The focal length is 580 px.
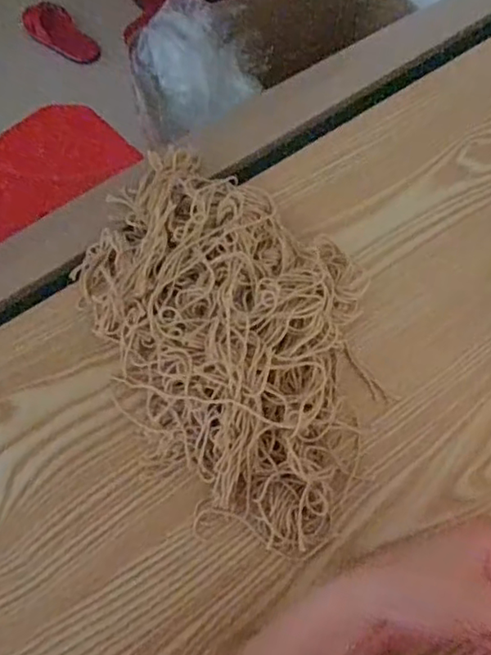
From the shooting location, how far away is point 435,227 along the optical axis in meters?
0.466

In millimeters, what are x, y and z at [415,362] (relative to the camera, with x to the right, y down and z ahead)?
(123, 25, 419)

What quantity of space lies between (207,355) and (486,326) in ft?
0.709

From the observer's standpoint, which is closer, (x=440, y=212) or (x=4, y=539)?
(x=4, y=539)

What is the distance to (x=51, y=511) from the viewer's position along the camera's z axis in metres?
0.380

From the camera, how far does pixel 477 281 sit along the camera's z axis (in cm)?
45.0

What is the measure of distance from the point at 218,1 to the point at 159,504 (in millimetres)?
741

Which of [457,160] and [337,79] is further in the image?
[337,79]

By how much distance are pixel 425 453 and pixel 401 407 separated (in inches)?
1.37

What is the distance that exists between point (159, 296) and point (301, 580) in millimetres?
205

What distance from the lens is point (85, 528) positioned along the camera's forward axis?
14.83 inches

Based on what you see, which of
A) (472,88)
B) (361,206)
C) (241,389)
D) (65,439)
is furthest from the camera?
(472,88)

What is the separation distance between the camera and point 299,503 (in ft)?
1.198

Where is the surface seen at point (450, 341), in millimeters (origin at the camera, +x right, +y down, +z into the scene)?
(151, 10, 427)

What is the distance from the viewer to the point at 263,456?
1.195 feet

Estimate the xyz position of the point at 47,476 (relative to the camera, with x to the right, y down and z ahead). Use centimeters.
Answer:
(-13.3, 9.9, 38.9)

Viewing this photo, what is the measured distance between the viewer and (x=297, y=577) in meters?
0.358

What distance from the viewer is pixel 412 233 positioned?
462 millimetres

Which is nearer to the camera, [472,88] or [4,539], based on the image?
[4,539]

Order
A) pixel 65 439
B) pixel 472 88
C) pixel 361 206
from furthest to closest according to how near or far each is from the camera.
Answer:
pixel 472 88 → pixel 361 206 → pixel 65 439

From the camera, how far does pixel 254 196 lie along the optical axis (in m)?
0.435

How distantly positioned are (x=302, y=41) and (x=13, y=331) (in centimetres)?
70.2

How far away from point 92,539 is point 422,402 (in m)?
0.241
